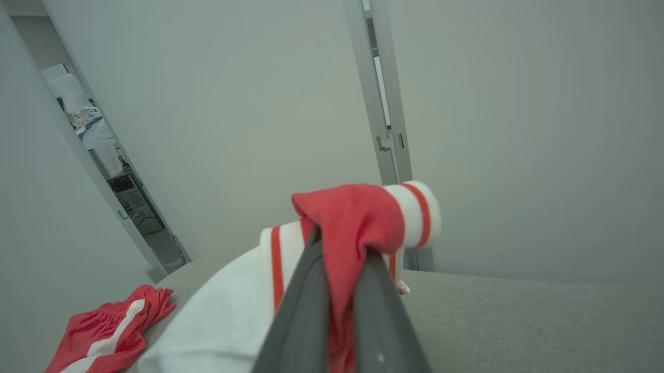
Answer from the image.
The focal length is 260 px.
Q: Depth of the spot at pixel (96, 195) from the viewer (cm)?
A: about 74.7cm
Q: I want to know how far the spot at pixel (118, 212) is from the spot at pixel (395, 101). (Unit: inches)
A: about 35.2in
